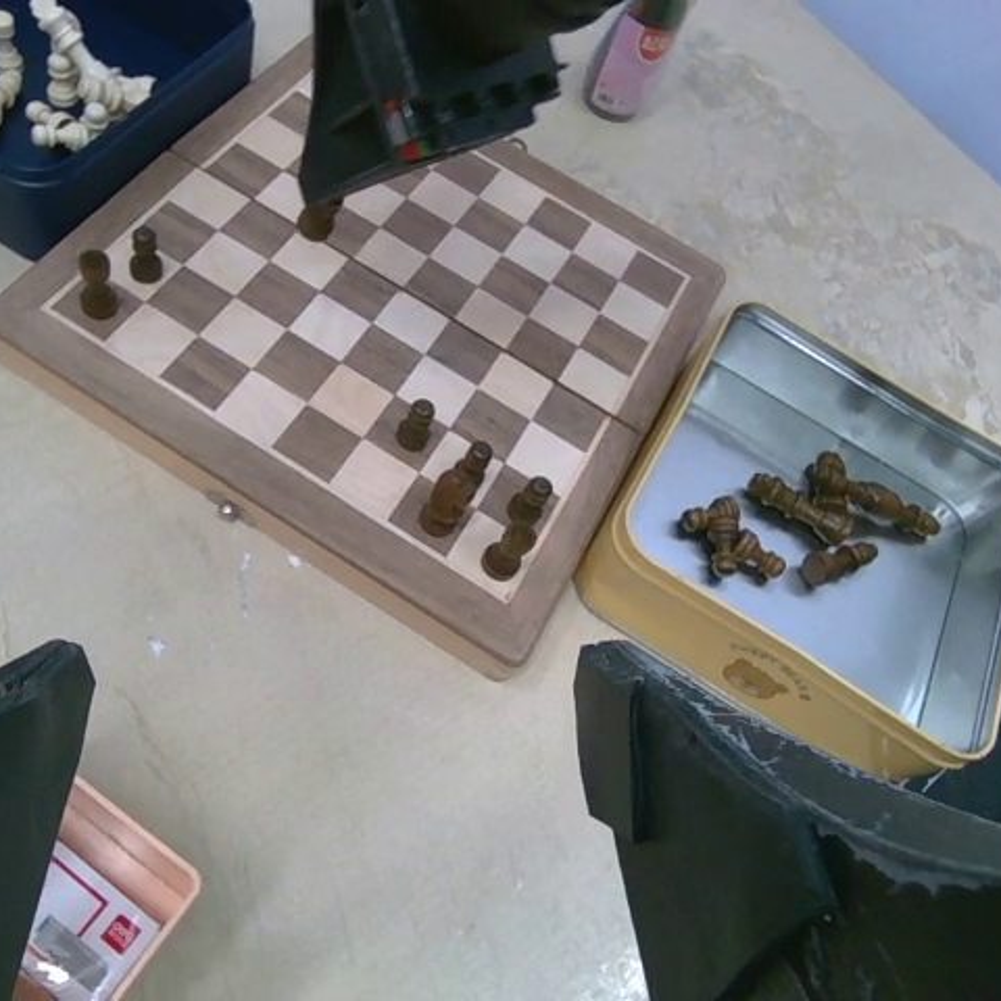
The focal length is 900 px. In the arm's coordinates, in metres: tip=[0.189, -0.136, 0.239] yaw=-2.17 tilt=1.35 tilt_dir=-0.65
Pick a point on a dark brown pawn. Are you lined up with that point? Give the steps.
Dark brown pawn: pixel (99, 293)
Where the gripper would land if it went straight down: (251, 864)
Error right in the picture ≈ -0.089 m
Error up in the picture ≈ 0.233 m
Picture right, in the arm's axes = (cos(yaw), sin(yaw)) = (cos(-2.17), sin(-2.17)) = (-0.564, -0.826)
Picture up, in the arm's axes = (-sin(yaw), cos(yaw)) = (0.826, -0.564)
Move = error right × picture right + error up × picture up = -0.089 × (-0.564, -0.826) + 0.233 × (0.826, -0.564) = (0.243, -0.058) m
Goal = tip + move = (0.189, -0.136) + (0.243, -0.058) = (0.432, -0.194) m
Length of the move = √(0.243² + (-0.058)²) = 0.250 m
Lined up (within 0.02 m)? 0.250 ≥ 0.02, so no
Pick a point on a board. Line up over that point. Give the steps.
Board: pixel (491, 297)
Where the gripper would land if it went straight down: (251, 864)
Error right in the picture ≈ 0.101 m
Error up in the picture ≈ 0.277 m
Picture right, in the arm's axes = (cos(yaw), sin(yaw)) = (cos(-2.17), sin(-2.17)) = (-0.564, -0.826)
Picture up, in the arm's axes = (-sin(yaw), cos(yaw)) = (0.826, -0.564)
Move = error right × picture right + error up × picture up = 0.101 × (-0.564, -0.826) + 0.277 × (0.826, -0.564) = (0.172, -0.240) m
Goal = tip + move = (0.189, -0.136) + (0.172, -0.240) = (0.361, -0.376) m
Length of the move = √(0.172² + (-0.240)²) = 0.295 m
Lined up before moving (within 0.02 m)? 0.295 ≥ 0.02, so no
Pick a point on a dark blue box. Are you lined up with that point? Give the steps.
Dark blue box: pixel (23, 188)
Where the gripper would land if it went straight down: (251, 864)
Error right in the picture ≈ -0.128 m
Error up in the picture ≈ 0.278 m
Picture right, in the arm's axes = (cos(yaw), sin(yaw)) = (cos(-2.17), sin(-2.17)) = (-0.564, -0.826)
Picture up, in the arm's axes = (-sin(yaw), cos(yaw)) = (0.826, -0.564)
Move = error right × picture right + error up × picture up = -0.128 × (-0.564, -0.826) + 0.278 × (0.826, -0.564) = (0.302, -0.051) m
Goal = tip + move = (0.189, -0.136) + (0.302, -0.051) = (0.491, -0.187) m
Length of the move = √(0.302² + (-0.051)²) = 0.306 m
Lined up (within 0.02 m)? 0.306 ≥ 0.02, so no
